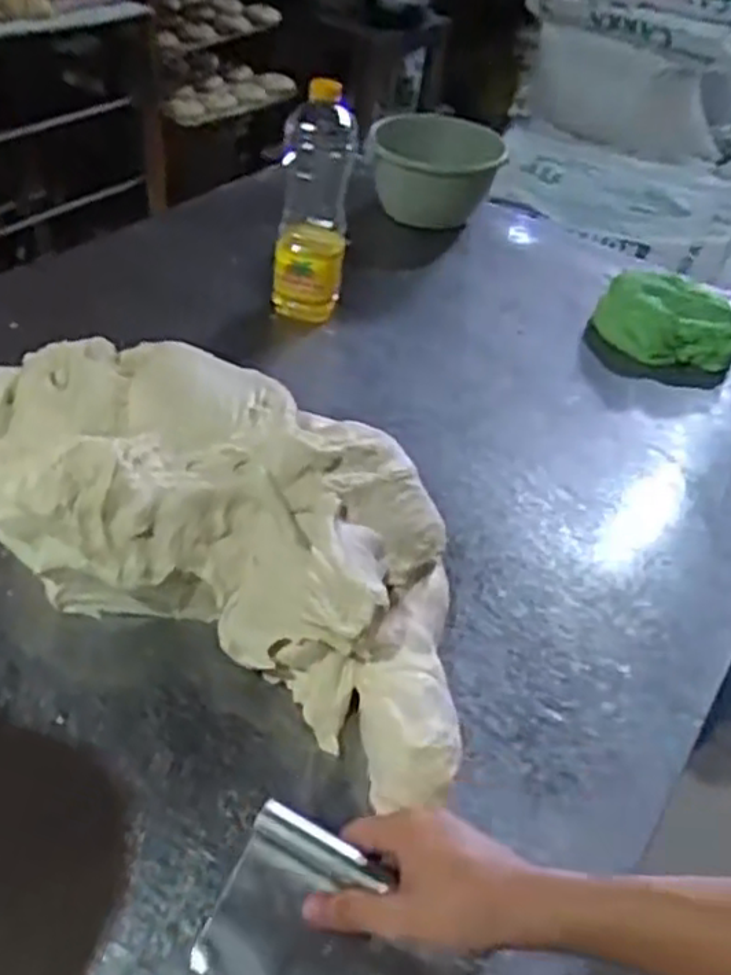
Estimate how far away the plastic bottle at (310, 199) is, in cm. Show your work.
Opposite edges: (325, 78), (305, 323)
Actual span ≈ 28.5 cm
Span in pixels = √((325 - 305)² + (323 - 78)²) = 246 px
Focal length ≈ 840 px
Depth = focal length · actual span / span in pixels = 840 · 28.5 / 246 = 97.3 cm
